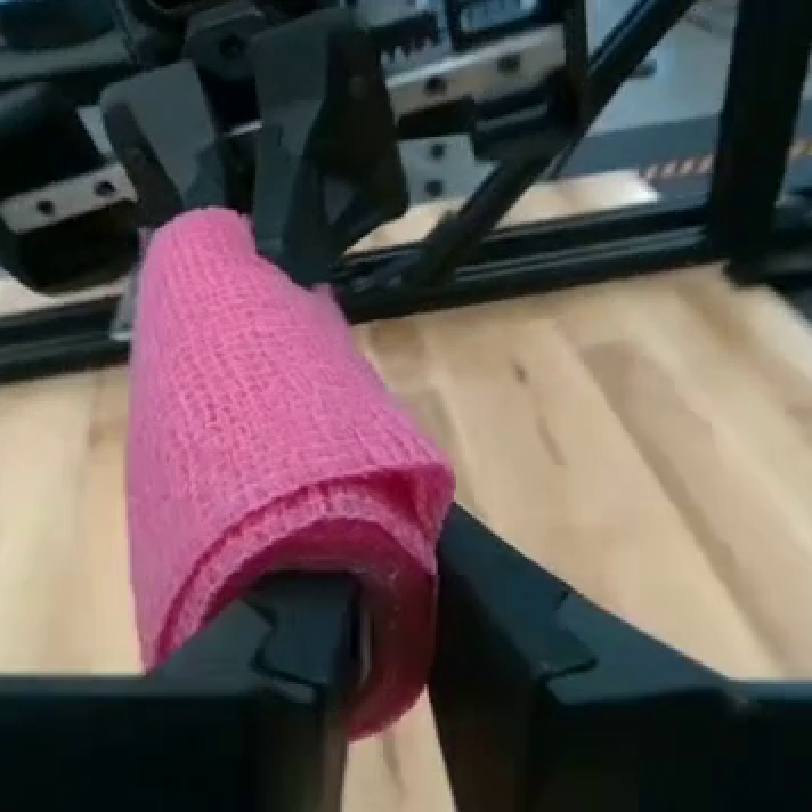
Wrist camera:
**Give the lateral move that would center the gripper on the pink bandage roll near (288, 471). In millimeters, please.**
13 left

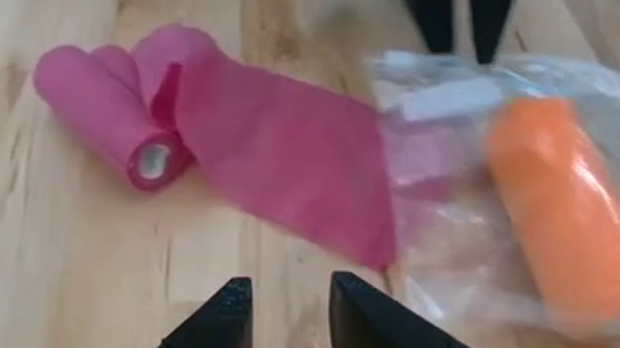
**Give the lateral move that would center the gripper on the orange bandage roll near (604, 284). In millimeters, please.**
127 right

